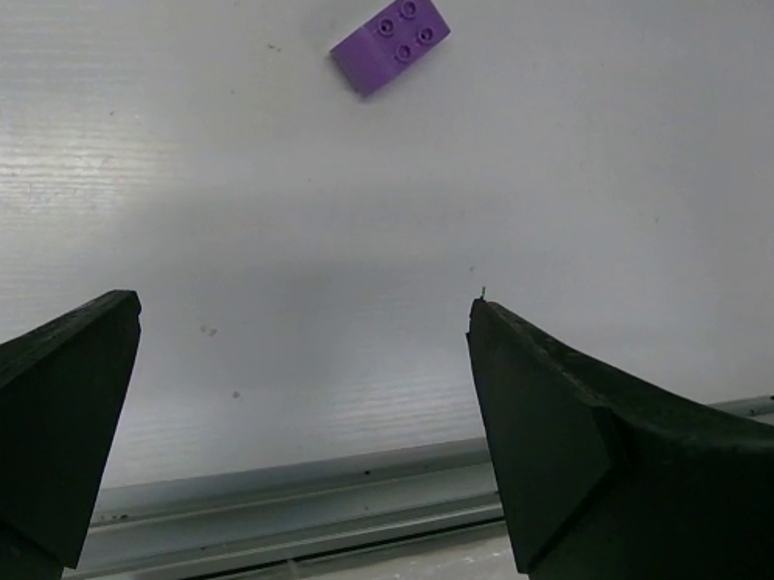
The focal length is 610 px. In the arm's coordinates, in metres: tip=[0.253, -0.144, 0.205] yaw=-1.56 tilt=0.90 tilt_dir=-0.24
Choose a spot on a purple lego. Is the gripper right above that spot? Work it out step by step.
Purple lego: at (409, 27)
Going straight down, the gripper lands at: (209, 264)
Gap right in the image: about 0.097 m
Gap up in the image: about 0.126 m
Image right, in the arm's axes = (cos(yaw), sin(yaw)) = (cos(-1.56), sin(-1.56)) = (0.011, -1.000)
Image up, in the arm's axes = (-sin(yaw), cos(yaw)) = (1.000, 0.011)
Move = gap right * image right + gap up * image up = 0.097 * (0.011, -1.000) + 0.126 * (1.000, 0.011) = (0.127, -0.096) m
Goal = tip + move = (0.253, -0.144) + (0.127, -0.096) = (0.380, -0.240) m
Length of the move = sqrt(0.127^2 + (-0.096)^2) = 0.159 m
Lined up (within 0.02 m)? 0.159 >= 0.02, so no
